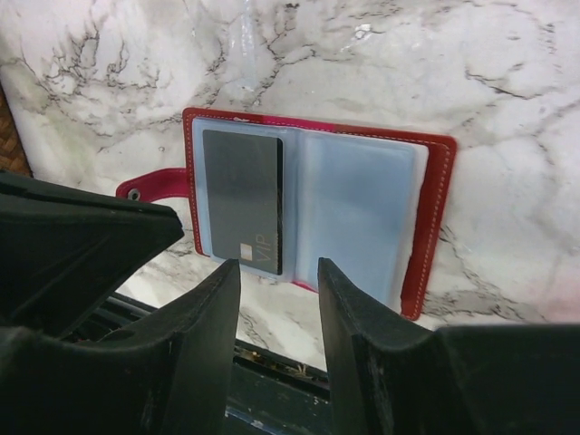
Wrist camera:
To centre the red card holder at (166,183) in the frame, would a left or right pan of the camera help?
Left

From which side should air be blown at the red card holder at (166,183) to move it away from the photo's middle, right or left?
Right

